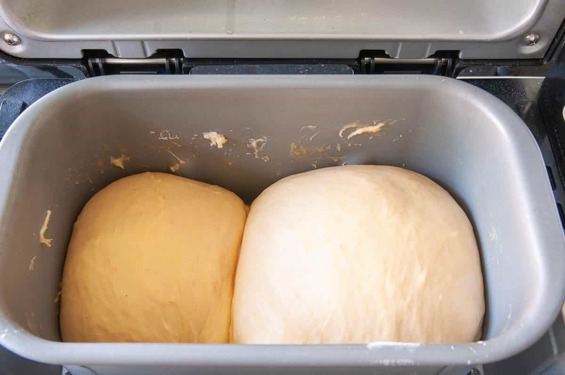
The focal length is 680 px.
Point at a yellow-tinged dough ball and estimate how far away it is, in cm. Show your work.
Location: (153, 262)
Edges: (61, 330), (239, 199)
Apparent size = sqrt((239 - 61)^2 + (330 - 199)^2) = 221 px
Physical size: about 9.7 cm
Depth = focal length * physical size / apparent size = 680 * 9.7 / 221 = 29.8 cm
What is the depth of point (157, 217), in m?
0.31
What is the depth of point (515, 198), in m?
0.28
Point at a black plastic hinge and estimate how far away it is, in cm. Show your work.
Location: (133, 64)
Edges: (85, 64), (181, 64)
Apparent size = 181 - 85 = 96 px
Physical size: about 4.5 cm
Depth = focal length * physical size / apparent size = 680 * 4.5 / 96 = 31.9 cm
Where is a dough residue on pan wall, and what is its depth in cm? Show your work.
Location: (360, 129)
Edges: (339, 132), (386, 123)
Apparent size = sqrt((386 - 339)^2 + (132 - 123)^2) = 48 px
Physical size: about 2.2 cm
Depth = focal length * physical size / apparent size = 680 * 2.2 / 48 = 31.2 cm
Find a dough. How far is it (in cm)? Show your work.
Location: (358, 262)
Edges: (239, 262), (478, 260)
Apparent size = sqrt((478 - 239)^2 + (262 - 260)^2) = 239 px
Physical size: about 10.1 cm
Depth = focal length * physical size / apparent size = 680 * 10.1 / 239 = 28.7 cm
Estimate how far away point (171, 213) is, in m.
0.31
